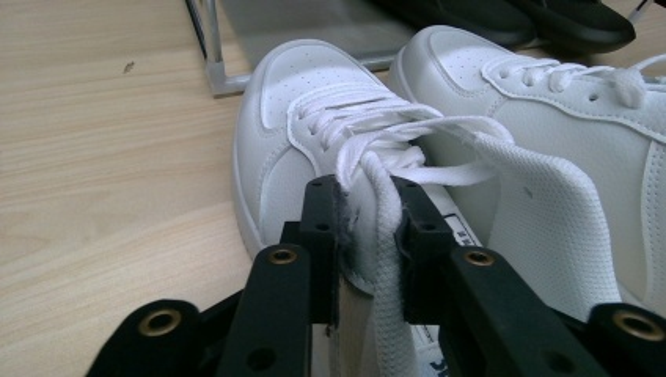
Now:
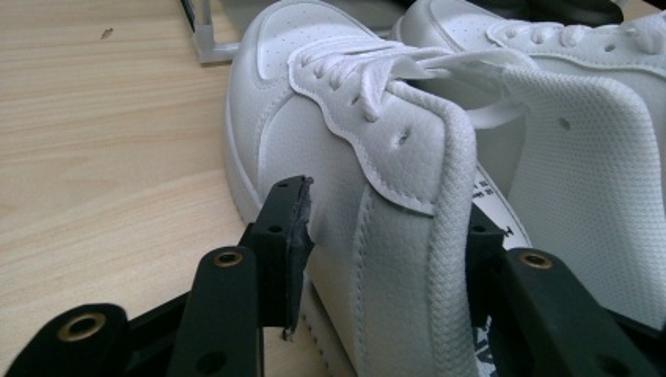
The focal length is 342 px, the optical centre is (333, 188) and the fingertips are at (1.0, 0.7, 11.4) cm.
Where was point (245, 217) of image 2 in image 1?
[250, 250]
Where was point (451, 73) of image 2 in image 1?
[434, 130]
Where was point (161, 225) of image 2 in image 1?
[175, 257]
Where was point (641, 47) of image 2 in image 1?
[621, 101]
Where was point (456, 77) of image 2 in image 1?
[441, 133]
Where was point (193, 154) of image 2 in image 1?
[205, 187]
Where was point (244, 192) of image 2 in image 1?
[248, 230]
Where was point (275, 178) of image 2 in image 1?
[274, 224]
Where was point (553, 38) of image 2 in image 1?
[543, 81]
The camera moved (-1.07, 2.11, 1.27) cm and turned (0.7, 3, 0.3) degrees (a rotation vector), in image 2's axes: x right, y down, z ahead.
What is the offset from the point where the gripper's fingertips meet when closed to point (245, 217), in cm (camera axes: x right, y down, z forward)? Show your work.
Match in image 1: (250, 250)
Lens distortion: small
Without the rotation = (250, 250) rotated by (-0.7, -3, -0.3) degrees = (231, 256)
Parallax in y = 256 - 217 = 39 px
Pixels from centre = 256 - 188 = 68 px
Depth = (focal length · move down - pixels from centre · move ahead) / parallax = (342 · 2.11 - 68 · 1.27) / 39 = (721.62 - 86.36) / 39 = 635.26 / 39 = 16.3 cm
Right of the camera = (x - centre x) · depth / focal length = (245 - 333) · 16.3 / 342 = -4.2 cm
Down from the camera = (y - centre y) · depth / focal length = (217 - 188) · 16.3 / 342 = 1.4 cm
From the fingertips = (right, down, depth) - fingertips = (-4.2, 1.4, 16.3) - (1.0, 0.7, 11.4) = (-5.2, 0.7, 4.9) cm
Between the fingers? no
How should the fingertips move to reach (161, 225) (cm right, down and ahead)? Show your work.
Match in image 1: (175, 257)
Lens distortion: small
Without the rotation = (175, 257) rotated by (-0.7, -3, -0.3) degrees = (153, 264)
Parallax in y = 264 - 225 = 39 px
Pixels from centre = 264 - 188 = 76 px
Depth = (focal length · move down - pixels from centre · move ahead) / parallax = (342 · 2.11 - 76 · 1.27) / 39 = (721.62 - 96.52) / 39 = 625.1 / 39 = 16.0 cm
Right of the camera = (x - centre x) · depth / focal length = (161 - 333) · 16.0 / 342 = -8.0 cm
Down from the camera = (y - centre y) · depth / focal length = (225 - 188) · 16.0 / 342 = 1.7 cm
From the fingertips = (right, down, depth) - fingertips = (-8.0, 1.7, 16.0) - (1.0, 0.7, 11.4) = (-9.0, 1.0, 4.6) cm
Between the fingers? no
